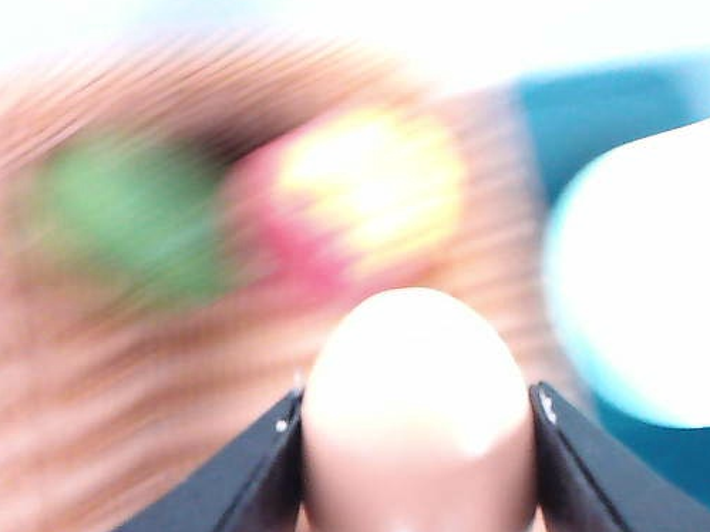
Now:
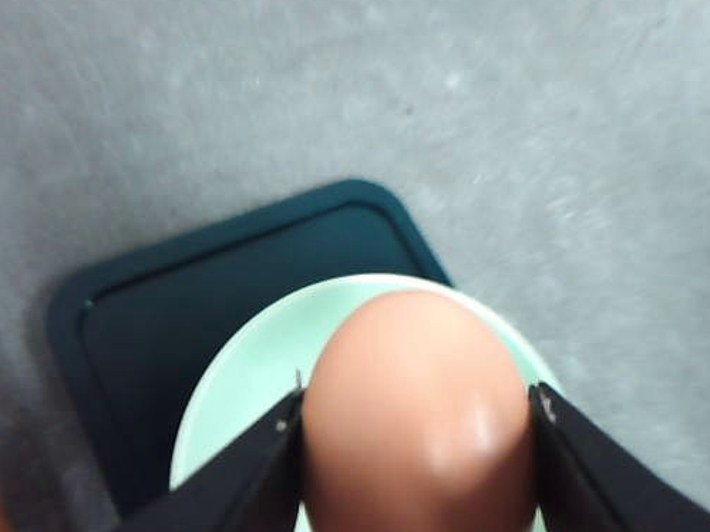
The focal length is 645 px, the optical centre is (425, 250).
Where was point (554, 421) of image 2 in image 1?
on the gripper
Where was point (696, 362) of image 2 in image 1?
out of view
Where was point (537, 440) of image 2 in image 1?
on the gripper
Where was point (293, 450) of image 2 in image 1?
on the gripper
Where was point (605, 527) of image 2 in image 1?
on the gripper
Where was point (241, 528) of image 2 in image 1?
on the gripper
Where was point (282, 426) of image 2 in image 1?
on the gripper
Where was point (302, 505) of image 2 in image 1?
on the gripper
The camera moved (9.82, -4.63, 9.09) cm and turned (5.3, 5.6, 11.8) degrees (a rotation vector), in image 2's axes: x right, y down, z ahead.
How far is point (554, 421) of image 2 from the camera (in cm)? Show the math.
Match in image 1: it moves with the camera, so can't triangulate
Estimated depth ≈ 10.9 cm
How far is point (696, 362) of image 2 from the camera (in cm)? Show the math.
Match in image 1: out of view, so can't triangulate
Estimated depth ≈ 34.5 cm
